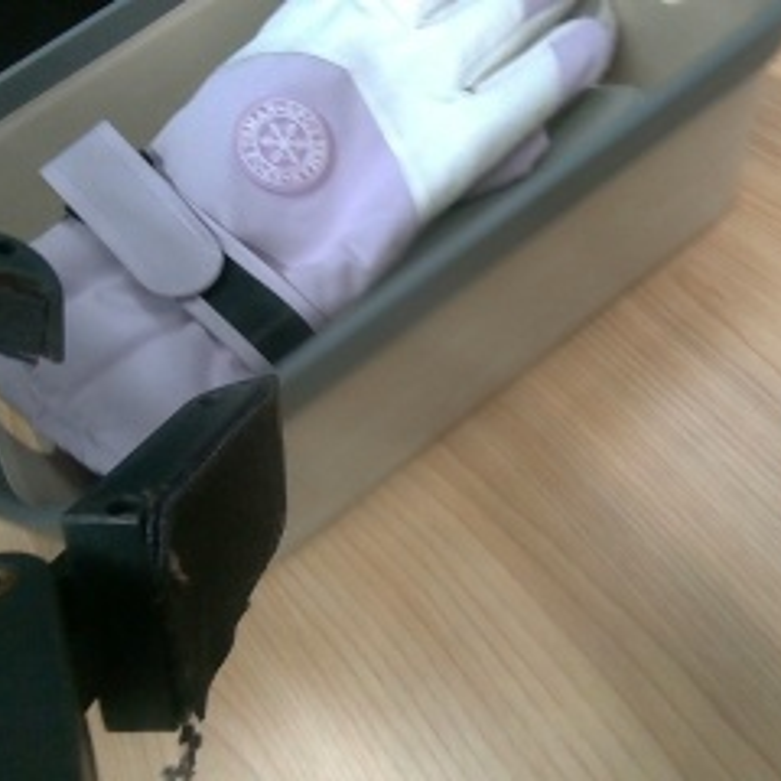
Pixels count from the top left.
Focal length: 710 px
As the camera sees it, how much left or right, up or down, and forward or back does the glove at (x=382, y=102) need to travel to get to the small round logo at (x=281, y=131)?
left: 3 cm, down: 1 cm and back: 1 cm

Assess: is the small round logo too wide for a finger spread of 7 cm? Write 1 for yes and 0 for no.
0

